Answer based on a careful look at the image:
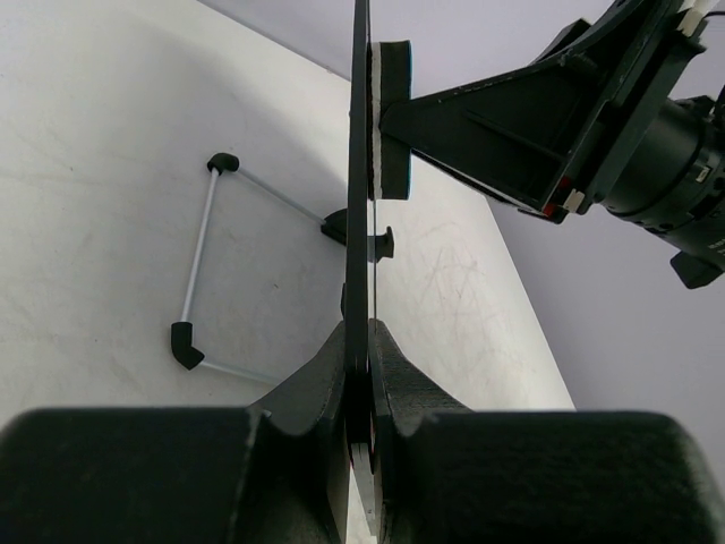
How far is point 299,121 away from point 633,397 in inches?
27.78

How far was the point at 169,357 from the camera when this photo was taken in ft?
0.761

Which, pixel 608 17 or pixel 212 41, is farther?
pixel 212 41

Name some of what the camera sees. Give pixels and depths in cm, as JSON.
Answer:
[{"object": "board", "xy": [360, 170], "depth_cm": 13.8}, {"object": "eraser", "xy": [395, 70], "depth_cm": 19.4}]

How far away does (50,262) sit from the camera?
0.673 feet

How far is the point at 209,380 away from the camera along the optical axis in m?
0.244

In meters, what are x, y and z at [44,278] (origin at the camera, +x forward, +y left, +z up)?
(0.200, 0.146, 0.000)

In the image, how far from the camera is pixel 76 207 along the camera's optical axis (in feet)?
0.737

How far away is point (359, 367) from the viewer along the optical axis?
101 millimetres

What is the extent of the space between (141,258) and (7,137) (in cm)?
8.2

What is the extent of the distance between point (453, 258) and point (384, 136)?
1.336 feet

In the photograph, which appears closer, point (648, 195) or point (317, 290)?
point (648, 195)

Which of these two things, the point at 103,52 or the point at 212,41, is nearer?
the point at 103,52

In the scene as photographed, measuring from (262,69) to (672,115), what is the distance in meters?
0.340

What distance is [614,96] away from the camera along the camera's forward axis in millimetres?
179

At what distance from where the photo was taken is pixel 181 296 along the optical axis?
0.827 feet

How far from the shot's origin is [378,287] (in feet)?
1.386

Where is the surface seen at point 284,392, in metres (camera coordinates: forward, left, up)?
(0.087, 0.016, -0.022)
